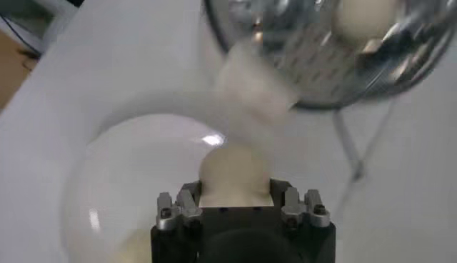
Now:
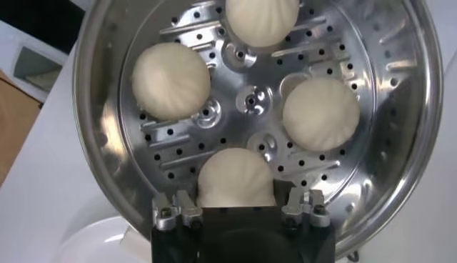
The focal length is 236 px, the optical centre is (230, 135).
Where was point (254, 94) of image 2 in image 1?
out of view
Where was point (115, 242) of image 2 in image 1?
[147, 146]
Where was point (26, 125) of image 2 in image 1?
out of view
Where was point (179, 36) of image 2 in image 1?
out of view
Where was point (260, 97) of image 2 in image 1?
out of view
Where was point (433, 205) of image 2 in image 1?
[415, 142]
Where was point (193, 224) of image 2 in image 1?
on the gripper
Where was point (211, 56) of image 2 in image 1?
out of view
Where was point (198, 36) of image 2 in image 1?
out of view
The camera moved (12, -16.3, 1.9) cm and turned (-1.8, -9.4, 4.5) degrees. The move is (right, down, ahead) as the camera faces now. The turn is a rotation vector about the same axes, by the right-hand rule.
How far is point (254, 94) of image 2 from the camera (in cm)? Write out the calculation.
In image 1: out of view, so can't triangulate
Depth ~ 25.0 cm
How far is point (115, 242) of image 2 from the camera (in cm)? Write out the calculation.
In image 1: (147, 146)
Lens distortion: small
With the camera's turn undone = (147, 146) rotated by (1.8, 9.4, -4.5) degrees = (189, 143)
Shift in y = 143 - 242 = -99 px
Pixels from centre = 143 - 135 = 8 px
Depth = (focal length * move down - pixels from centre * move ahead) / shift = (236 * (-16.3) - 8 * 1.9) / (-99) = (-3846.8 - 15.2) / (-99) = -3862 / (-99) = 39.0 cm
